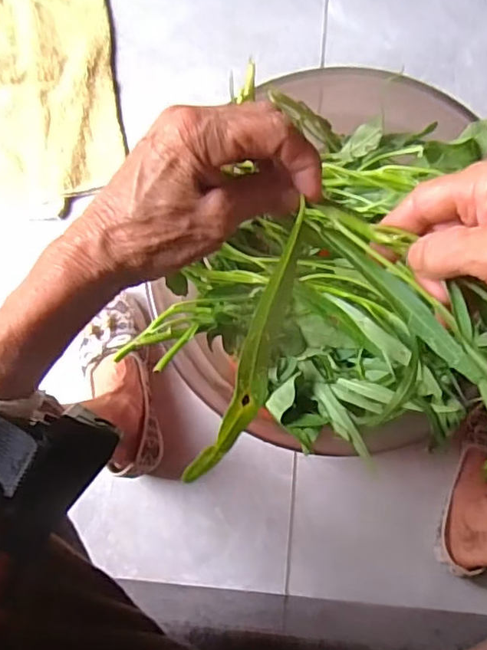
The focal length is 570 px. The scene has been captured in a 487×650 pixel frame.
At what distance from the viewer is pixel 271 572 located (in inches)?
26.48

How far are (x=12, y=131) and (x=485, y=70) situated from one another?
0.618 m

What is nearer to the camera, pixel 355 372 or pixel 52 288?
pixel 52 288

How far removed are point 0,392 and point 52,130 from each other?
610 millimetres

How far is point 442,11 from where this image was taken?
2.463 ft

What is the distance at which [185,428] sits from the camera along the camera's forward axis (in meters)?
0.704

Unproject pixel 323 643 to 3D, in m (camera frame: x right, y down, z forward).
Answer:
(0.072, 0.287, 0.503)

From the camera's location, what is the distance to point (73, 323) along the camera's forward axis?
261 mm

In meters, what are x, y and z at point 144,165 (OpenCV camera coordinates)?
(-0.042, -0.068, 0.247)

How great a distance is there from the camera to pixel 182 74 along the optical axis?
0.772m

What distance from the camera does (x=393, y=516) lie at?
2.215 ft

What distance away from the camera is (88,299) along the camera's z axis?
25.8 centimetres

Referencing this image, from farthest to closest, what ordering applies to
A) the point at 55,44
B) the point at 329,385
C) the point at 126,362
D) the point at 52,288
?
1. the point at 55,44
2. the point at 126,362
3. the point at 329,385
4. the point at 52,288

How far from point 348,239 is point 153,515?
1.701ft

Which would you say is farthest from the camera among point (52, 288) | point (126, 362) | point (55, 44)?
point (55, 44)

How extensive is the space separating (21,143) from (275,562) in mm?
624

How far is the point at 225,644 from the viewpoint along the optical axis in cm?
50.1

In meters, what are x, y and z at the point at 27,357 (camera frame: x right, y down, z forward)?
(-0.093, 0.014, 0.250)

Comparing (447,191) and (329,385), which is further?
(329,385)

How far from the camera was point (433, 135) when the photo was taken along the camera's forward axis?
490 millimetres

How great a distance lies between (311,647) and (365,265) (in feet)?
1.266

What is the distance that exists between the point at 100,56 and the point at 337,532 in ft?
2.234

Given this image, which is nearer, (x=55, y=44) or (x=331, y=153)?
(x=331, y=153)
